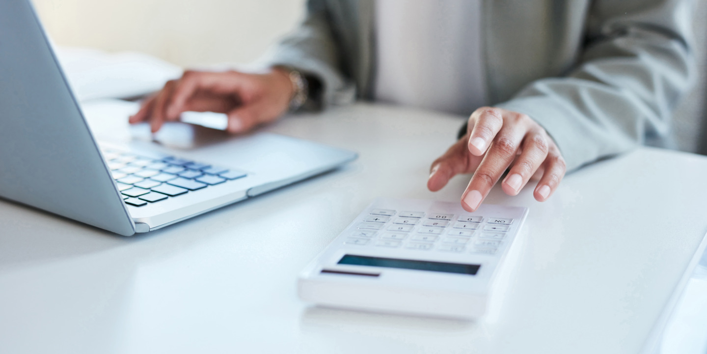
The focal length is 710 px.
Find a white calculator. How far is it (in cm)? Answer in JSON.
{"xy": [414, 257], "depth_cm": 41.2}
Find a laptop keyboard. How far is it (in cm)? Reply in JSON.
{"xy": [162, 175], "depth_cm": 55.8}
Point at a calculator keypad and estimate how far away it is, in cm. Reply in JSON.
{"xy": [430, 231], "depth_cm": 45.0}
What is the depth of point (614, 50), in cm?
78.1
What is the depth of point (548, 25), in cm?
82.5
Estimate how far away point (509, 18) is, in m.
0.822
